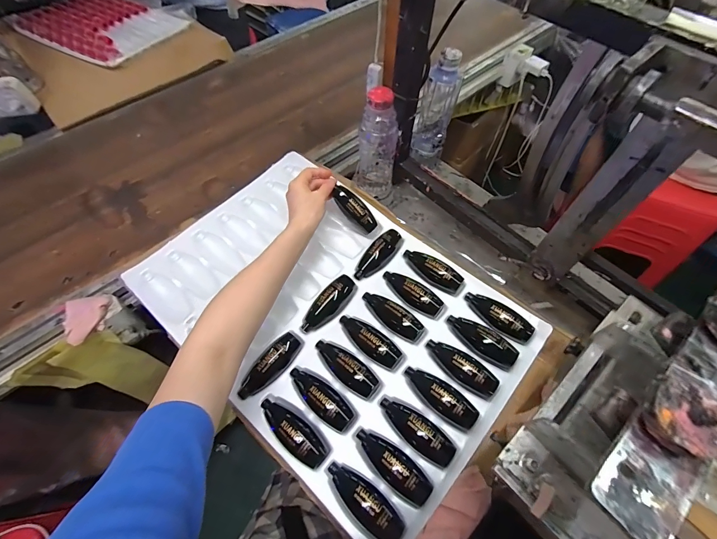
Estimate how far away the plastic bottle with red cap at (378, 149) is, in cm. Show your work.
Opposite edges: (385, 86), (370, 195)
Actual size ≈ 18.5 cm
Apparent size = √((385 - 370)² + (195 - 86)²) = 110 px
Focal length ≈ 340 px
Depth = focal length × actual size / apparent size = 340 × 18.5 / 110 = 57.2 cm
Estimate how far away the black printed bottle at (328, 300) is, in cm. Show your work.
Opposite edges: (351, 279), (302, 331)
Actual size ≈ 10.5 cm
Apparent size = √((351 - 302)² + (331 - 279)²) = 71 px
Depth = focal length × actual size / apparent size = 340 × 10.5 / 71 = 50.3 cm
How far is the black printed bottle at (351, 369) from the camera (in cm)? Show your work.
Opposite edges: (316, 343), (375, 392)
Actual size ≈ 10.2 cm
Apparent size = √((375 - 316)² + (392 - 343)²) = 77 px
Depth = focal length × actual size / apparent size = 340 × 10.2 / 77 = 45.0 cm
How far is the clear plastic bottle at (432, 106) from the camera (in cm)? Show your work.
Opposite edges: (455, 48), (420, 163)
Actual size ≈ 19.9 cm
Apparent size = √((455 - 420)² + (163 - 48)²) = 120 px
Depth = focal length × actual size / apparent size = 340 × 19.9 / 120 = 56.4 cm
